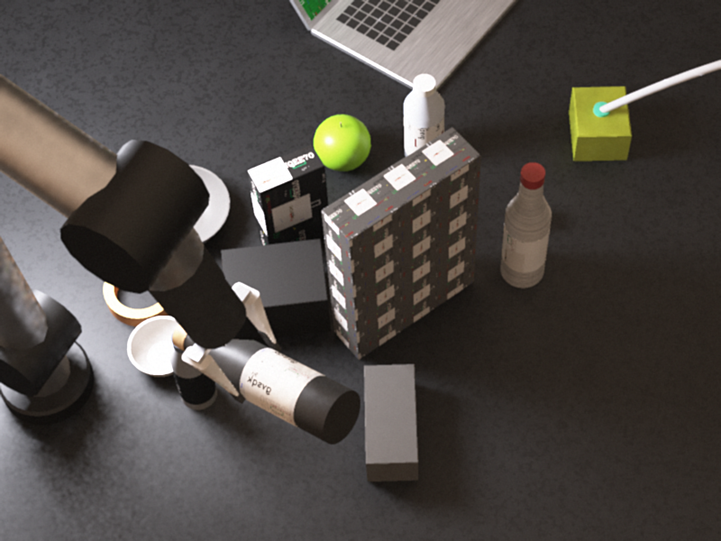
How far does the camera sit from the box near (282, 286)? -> 1.89 m
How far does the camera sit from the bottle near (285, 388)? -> 1.47 m
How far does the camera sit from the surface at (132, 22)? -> 2.26 m
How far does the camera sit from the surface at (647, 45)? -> 2.20 m
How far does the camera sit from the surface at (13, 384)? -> 1.82 m
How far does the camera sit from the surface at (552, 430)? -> 1.86 m
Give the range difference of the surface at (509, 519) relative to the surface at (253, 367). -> 0.30 m
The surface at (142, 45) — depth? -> 2.23 m
